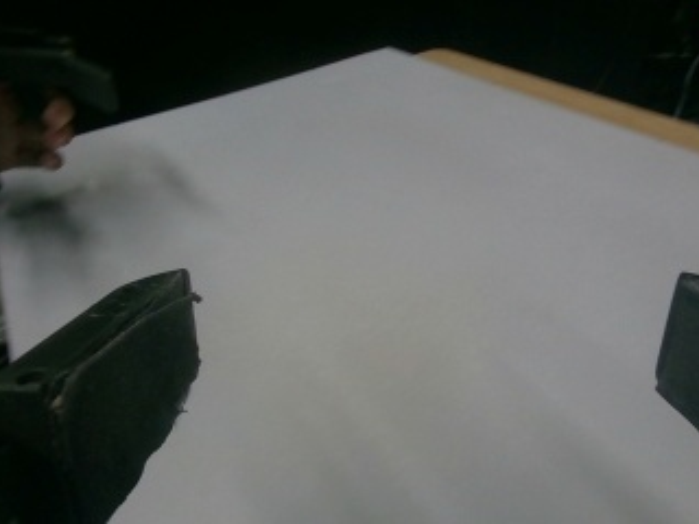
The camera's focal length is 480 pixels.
Q: Assess if point (x=346, y=280) is at a larger distance from the camera than the wooden strip near (x=656, y=121).
A: no
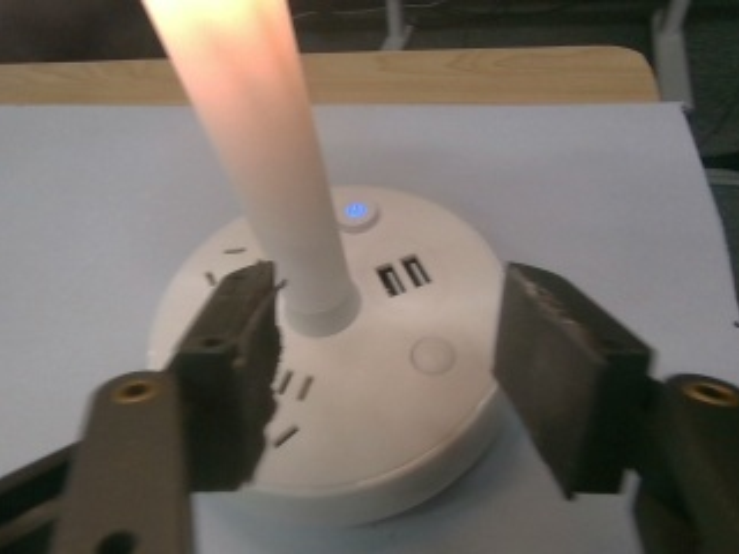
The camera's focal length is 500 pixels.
Q: Assess if the small blue-lit button near (x=354, y=213) is at a larger distance from the camera than the stem near (x=255, y=139).
A: yes
